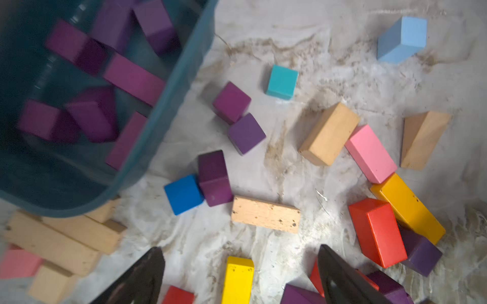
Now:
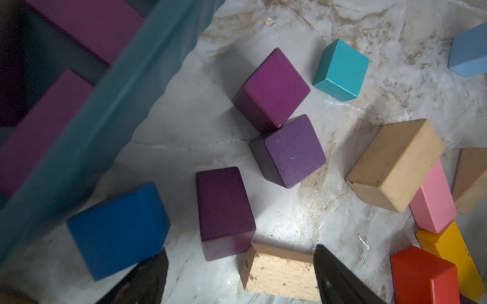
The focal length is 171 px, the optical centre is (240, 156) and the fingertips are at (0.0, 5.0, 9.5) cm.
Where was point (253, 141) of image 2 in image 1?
[227, 133]
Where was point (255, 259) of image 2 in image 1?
[235, 201]
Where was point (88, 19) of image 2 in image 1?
[143, 88]
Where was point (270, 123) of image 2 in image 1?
[231, 120]
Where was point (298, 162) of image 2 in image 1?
[248, 139]
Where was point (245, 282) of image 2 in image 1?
[231, 216]
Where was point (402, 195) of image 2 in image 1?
[328, 153]
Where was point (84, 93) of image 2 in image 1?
[143, 121]
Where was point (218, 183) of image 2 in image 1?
[209, 158]
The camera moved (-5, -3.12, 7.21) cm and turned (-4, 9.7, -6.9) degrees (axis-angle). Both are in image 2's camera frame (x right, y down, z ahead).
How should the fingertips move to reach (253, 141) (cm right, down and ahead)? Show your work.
In image 1: (227, 133)
Lens distortion: small
Corrected for the turn = (227, 133) rotated by (4, -9.7, 6.9) degrees = (201, 117)
Parallax in x = 201 - 253 = -52 px
Pixels from centre = 201 - 240 = -39 px
Depth = (focal length · move right - pixels from centre · move ahead) / parallax = (171 · (-5) - (-39) · 7.21) / (-52) = (-855 - (-281.19)) / (-52) = -573.81 / (-52) = 11.0 cm
Right of the camera = (x - centre x) · depth / focal length = (253 - 240) · 11.0 / 171 = 0.8 cm
Down from the camera = (y - centre y) · depth / focal length = (141 - 156) · 11.0 / 171 = -1.0 cm
Offset = (right, down, depth) - fingertips = (0.8, -1.0, 11.0) - (0.0, 5.0, 9.5) = (0.8, -6.0, 1.5) cm
Between the fingers? no
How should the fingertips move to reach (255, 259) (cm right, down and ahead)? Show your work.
In image 1: (235, 201)
Lens distortion: small
Corrected for the turn = (235, 201) rotated by (4, -9.7, 6.9) degrees = (201, 187)
Parallax in y = 187 - 259 = -72 px
Pixels from centre = 187 - 156 = 31 px
Depth = (focal length · move down - pixels from centre · move ahead) / parallax = (171 · (-3.12) - 31 · 7.21) / (-72) = (-533.52 - 223.51) / (-72) = -757.03 / (-72) = 10.5 cm
Right of the camera ≈ 0.9 cm
Down from the camera ≈ 5.9 cm
Offset = (right, down, depth) - fingertips = (0.9, 5.9, 10.5) - (0.0, 5.0, 9.5) = (0.9, 0.9, 1.0) cm
Between the fingers? maybe
